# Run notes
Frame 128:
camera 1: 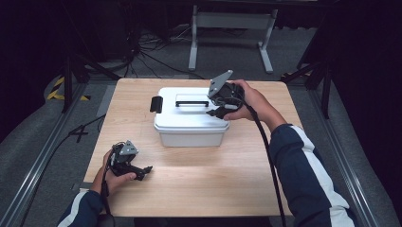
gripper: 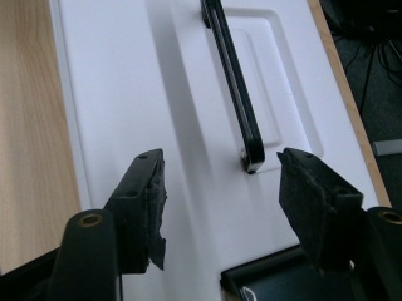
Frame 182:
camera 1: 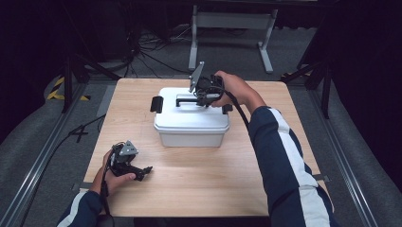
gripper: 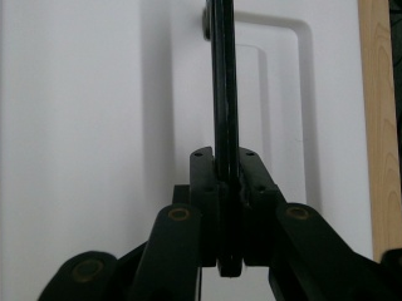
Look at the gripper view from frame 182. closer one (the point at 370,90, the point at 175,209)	the point at 175,209
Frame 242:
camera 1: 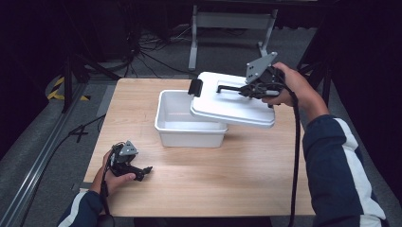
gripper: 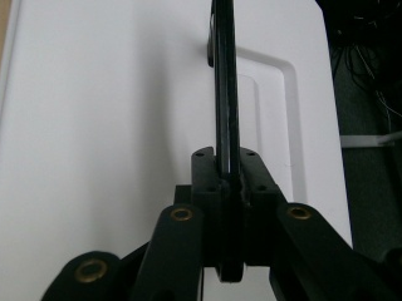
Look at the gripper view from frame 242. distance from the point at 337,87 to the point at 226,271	1.691 metres
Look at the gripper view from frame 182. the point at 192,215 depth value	0.073 metres
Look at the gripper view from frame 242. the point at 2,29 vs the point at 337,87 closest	the point at 2,29
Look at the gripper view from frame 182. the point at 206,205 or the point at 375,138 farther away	the point at 375,138
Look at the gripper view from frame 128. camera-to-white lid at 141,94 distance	0.146 metres
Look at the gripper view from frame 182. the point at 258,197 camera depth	0.078 metres
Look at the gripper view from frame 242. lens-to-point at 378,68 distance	1.704 metres
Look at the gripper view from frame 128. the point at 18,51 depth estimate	0.272 metres
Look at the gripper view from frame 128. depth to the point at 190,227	0.136 metres
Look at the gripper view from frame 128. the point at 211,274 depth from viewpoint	0.133 metres
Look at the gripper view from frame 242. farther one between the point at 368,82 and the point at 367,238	the point at 368,82
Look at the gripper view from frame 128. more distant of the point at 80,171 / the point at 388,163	the point at 388,163
